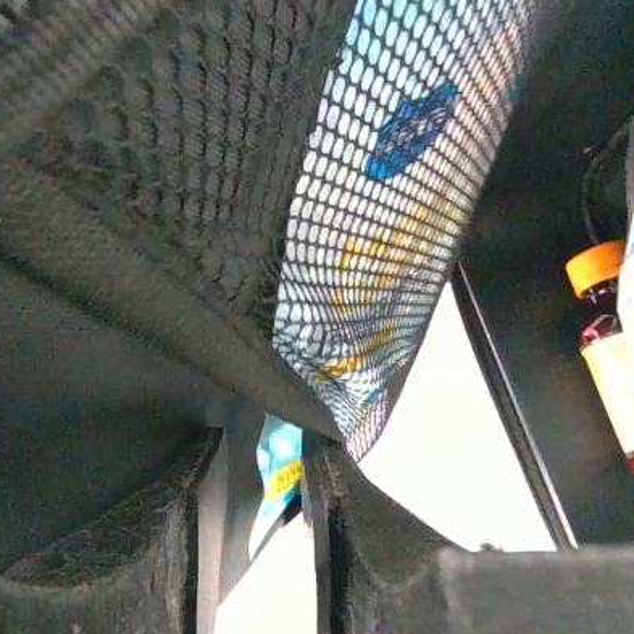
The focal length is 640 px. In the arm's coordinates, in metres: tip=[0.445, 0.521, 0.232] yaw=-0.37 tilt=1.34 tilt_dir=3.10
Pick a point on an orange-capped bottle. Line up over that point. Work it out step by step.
Orange-capped bottle: pixel (621, 375)
Where the gripper would land: (264, 438)
Offset right in the picture ≈ -0.016 m, after correcting for the viewing angle (in raw pixels, the point is right of the landing spot)
Offset up in the picture ≈ -0.108 m, after correcting for the viewing angle (in raw pixels, the point is above the landing spot)
Picture right, in the arm's axes = (cos(yaw), sin(yaw)) = (cos(-0.37), sin(-0.37)) = (0.932, -0.362)
Picture up, in the arm's axes = (-sin(yaw), cos(yaw)) = (0.362, 0.932)
Move = offset right · picture right + offset up · picture up = -0.016 · (0.932, -0.362) + (-0.108) · (0.362, 0.932) = (-0.054, -0.095) m
Target = tip + move = (0.445, 0.521) + (-0.054, -0.095) = (0.391, 0.426) m
Distance to move = √((-0.054)² + (-0.095)²) = 0.109 m
Lined up to begin with (within 0.02 m)? 0.109 ≥ 0.02, so no
